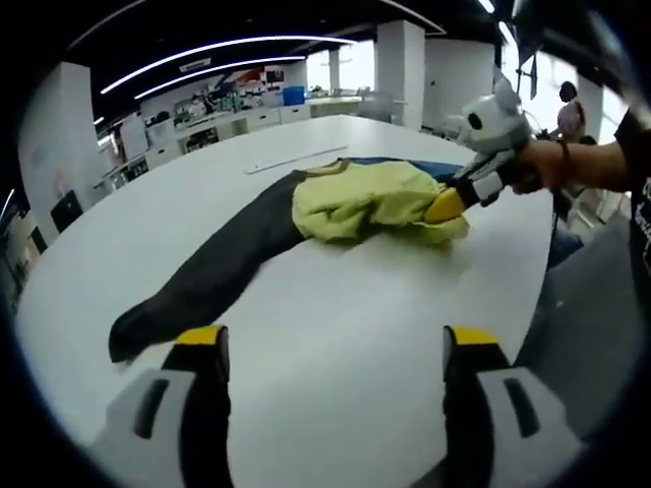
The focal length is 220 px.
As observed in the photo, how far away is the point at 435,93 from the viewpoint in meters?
3.827

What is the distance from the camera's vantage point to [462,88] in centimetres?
324.9

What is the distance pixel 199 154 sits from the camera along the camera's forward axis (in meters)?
0.735

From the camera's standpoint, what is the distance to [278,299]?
0.690 ft

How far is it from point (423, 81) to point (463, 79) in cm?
97.8

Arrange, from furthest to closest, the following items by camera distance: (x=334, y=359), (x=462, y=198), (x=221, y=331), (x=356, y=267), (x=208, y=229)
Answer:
(x=208, y=229) > (x=356, y=267) > (x=462, y=198) > (x=334, y=359) > (x=221, y=331)

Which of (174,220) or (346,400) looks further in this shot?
(174,220)

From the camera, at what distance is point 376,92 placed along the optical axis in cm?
247.8

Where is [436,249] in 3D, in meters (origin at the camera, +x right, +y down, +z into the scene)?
(0.135, 0.015, 0.256)

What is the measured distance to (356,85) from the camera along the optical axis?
473.3 centimetres

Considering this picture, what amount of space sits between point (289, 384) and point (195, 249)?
0.782 feet

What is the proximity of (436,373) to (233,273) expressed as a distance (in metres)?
0.233

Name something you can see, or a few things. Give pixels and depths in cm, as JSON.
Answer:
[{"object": "white table", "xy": [336, 336], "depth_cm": 17.8}, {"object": "garment", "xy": [366, 198], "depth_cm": 28.0}, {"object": "dark sleeve", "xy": [203, 280], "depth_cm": 21.8}, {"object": "thin pale strip", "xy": [296, 160], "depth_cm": 53.0}]

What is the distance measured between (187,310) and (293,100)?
2.805 m

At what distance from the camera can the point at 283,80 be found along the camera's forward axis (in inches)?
168.66

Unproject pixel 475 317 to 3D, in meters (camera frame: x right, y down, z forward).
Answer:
(0.148, 0.083, 0.176)

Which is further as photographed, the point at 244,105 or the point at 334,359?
the point at 244,105

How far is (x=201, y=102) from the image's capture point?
4.150 meters
